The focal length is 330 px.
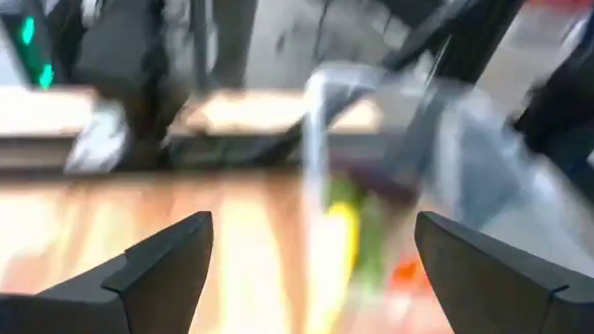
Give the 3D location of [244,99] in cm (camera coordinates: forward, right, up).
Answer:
(54.2, -8.7, 11.0)

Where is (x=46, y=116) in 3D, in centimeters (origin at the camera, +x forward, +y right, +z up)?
(43.3, -34.0, 6.9)

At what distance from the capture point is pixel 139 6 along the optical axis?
0.300 meters

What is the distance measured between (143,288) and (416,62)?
0.367 meters

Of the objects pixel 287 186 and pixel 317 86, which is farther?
pixel 287 186

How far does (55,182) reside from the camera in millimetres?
363

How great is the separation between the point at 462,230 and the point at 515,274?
0.90 inches

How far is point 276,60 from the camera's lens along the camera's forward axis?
2.525 m

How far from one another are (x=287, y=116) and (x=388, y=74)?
199 millimetres

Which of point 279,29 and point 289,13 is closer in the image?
point 279,29

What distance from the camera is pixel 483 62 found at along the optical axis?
1.249 ft

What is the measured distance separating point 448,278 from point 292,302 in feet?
0.815

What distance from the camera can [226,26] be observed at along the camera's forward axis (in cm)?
145.8

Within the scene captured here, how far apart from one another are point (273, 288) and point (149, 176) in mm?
204

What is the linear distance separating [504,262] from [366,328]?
26.8 centimetres

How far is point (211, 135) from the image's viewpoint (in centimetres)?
43.6

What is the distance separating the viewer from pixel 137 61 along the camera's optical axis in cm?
29.4

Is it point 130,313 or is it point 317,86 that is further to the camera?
point 317,86

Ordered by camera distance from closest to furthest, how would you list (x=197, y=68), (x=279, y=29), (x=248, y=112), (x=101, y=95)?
(x=101, y=95) → (x=248, y=112) → (x=197, y=68) → (x=279, y=29)

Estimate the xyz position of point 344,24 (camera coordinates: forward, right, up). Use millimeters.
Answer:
(3242, 465, 1390)

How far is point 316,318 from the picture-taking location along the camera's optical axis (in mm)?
305

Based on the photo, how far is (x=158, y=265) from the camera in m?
0.070

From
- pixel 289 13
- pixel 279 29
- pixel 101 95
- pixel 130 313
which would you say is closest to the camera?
pixel 130 313
